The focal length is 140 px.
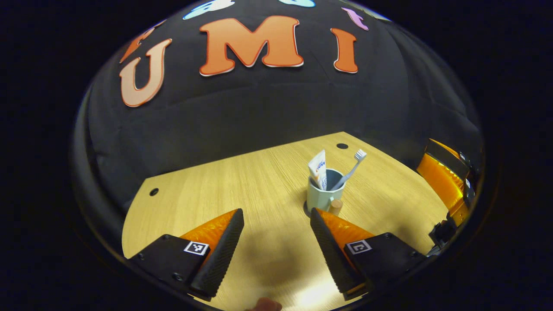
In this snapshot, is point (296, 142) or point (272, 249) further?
point (296, 142)

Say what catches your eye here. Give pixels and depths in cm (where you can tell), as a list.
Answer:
- white toothpaste tube [318,168]
- light wooden table [224,189]: 36.3 cm
- pale cup [320,198]
- toothbrush [345,179]
- dark coaster [306,211]

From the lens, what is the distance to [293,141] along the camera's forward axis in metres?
0.549

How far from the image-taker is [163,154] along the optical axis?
0.386 meters

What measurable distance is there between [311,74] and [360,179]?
16.63 inches

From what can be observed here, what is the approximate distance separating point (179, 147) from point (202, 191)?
19.9 centimetres

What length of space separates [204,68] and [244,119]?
0.239m

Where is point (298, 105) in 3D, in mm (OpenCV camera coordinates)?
(80, -219, 453)

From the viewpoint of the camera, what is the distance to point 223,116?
15.52 inches

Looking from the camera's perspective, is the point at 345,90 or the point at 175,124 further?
the point at 345,90

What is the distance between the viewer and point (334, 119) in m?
0.537

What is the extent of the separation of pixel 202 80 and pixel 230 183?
0.360 m

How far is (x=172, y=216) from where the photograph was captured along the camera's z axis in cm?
27.1

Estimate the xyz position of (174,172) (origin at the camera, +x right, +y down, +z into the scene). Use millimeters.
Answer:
(-422, 60, 458)

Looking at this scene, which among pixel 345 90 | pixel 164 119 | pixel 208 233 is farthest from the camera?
pixel 345 90

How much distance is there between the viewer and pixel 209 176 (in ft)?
1.388

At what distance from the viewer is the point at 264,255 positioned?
197 mm

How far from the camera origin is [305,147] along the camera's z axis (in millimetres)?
524
